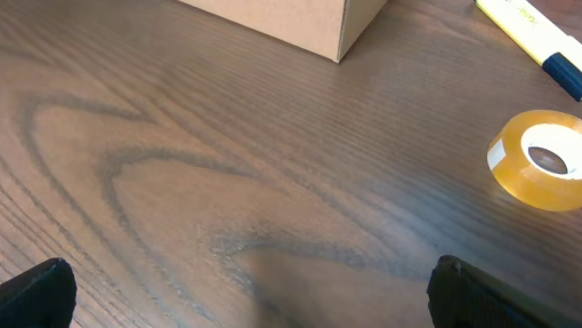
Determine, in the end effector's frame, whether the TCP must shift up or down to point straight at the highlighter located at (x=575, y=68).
up

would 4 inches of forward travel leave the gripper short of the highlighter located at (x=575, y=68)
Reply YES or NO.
YES

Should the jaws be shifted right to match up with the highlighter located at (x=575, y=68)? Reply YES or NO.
YES

